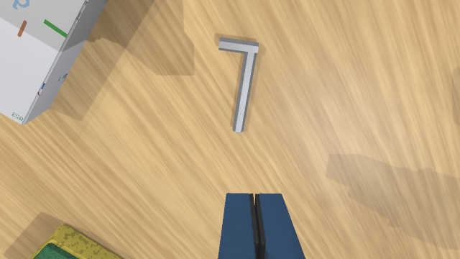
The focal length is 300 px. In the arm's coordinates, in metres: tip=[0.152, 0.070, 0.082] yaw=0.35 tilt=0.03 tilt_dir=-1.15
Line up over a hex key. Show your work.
Hex key: at (245, 75)
Going straight down, the gripper lands at: (244, 124)
Error right in the image ≈ 0.000 m
Error up in the image ≈ 0.034 m
Image right, in the arm's axes = (cos(yaw), sin(yaw)) = (cos(0.35), sin(0.35)) = (0.939, 0.343)
Image up, in the arm's axes = (-sin(yaw), cos(yaw)) = (-0.343, 0.939)
Move = error right × image right + error up × image up = 0.000 × (0.939, 0.343) + 0.034 × (-0.343, 0.939) = (-0.012, 0.032) m
New position = tip + move = (0.152, 0.070) + (-0.012, 0.032) = (0.140, 0.102) m
Distance to move = √((-0.012)² + 0.032²) = 0.034 m
Already lined up (within 0.02 m)? 0.034 ≥ 0.02, so no
